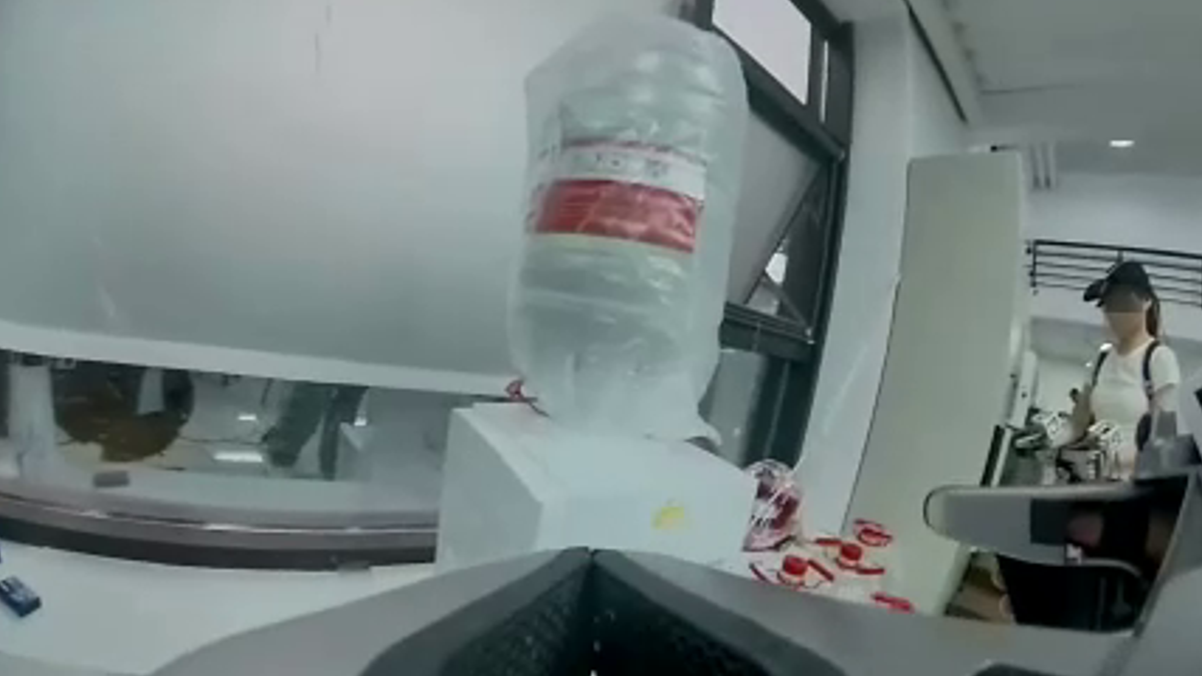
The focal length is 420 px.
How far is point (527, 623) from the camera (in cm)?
7.9
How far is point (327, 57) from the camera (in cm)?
66.4
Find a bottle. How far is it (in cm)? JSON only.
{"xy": [640, 111], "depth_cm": 38.5}
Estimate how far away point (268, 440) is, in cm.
74.7
